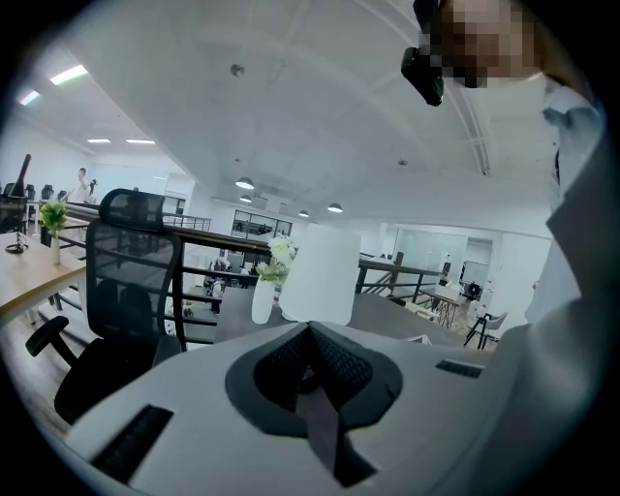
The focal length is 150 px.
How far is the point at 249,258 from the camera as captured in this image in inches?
284.98

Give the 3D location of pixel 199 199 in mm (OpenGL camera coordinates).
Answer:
(-3882, 1683, -4280)

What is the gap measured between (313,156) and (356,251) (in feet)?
13.094

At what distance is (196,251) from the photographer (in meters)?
4.590

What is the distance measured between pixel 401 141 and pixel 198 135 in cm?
420.8

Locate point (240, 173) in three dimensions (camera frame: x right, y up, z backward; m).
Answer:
(-2.364, 2.515, -4.442)

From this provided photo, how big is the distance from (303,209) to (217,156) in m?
4.215

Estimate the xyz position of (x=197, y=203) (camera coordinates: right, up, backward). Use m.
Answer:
(-3.910, 1.496, -4.236)

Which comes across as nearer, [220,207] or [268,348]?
[268,348]

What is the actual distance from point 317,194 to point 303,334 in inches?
232.79

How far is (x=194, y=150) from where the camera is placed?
94.57 inches

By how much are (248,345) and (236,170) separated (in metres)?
5.472

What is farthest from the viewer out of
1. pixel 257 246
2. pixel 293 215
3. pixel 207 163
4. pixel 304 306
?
pixel 293 215

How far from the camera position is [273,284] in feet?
1.636

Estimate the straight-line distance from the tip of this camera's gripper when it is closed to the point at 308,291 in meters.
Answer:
0.142

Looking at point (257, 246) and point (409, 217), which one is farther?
point (409, 217)

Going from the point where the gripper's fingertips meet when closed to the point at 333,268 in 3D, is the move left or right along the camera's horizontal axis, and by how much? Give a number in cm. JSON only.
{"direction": "right", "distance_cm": 3.5}

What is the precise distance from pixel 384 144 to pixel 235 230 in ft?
20.819

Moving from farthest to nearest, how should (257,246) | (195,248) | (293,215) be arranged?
(293,215), (195,248), (257,246)

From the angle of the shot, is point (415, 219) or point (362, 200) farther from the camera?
point (362, 200)

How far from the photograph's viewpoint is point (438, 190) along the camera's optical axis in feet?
8.891

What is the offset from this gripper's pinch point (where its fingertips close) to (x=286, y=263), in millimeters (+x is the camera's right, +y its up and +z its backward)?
(-86, -5, -374)

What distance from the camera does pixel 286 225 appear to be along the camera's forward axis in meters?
7.394

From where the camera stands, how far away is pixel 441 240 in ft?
11.329

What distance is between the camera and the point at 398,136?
218.2cm

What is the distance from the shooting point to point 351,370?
6.3 cm

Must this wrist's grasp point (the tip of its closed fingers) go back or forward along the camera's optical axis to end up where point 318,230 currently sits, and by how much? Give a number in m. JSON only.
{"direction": "forward", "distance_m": 0.162}
